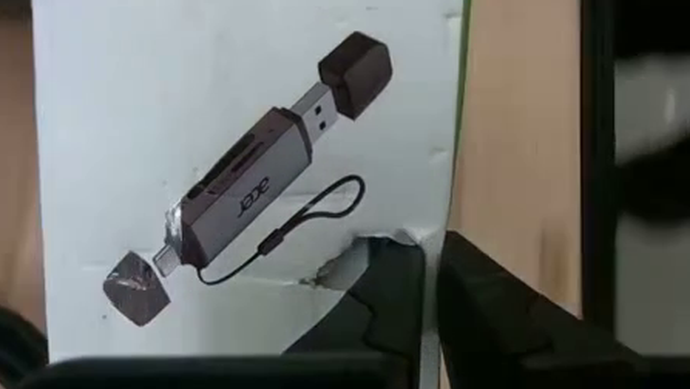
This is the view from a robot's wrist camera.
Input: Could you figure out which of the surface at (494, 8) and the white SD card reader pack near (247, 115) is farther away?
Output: The surface at (494, 8).
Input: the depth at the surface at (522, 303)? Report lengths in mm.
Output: 71 millimeters.
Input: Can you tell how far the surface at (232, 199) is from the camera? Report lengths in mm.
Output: 97 millimeters.
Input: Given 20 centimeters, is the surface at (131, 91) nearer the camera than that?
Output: Yep.
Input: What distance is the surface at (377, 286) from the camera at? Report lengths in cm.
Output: 7.8 centimeters.
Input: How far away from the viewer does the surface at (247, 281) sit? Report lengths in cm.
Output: 10.1 centimeters.
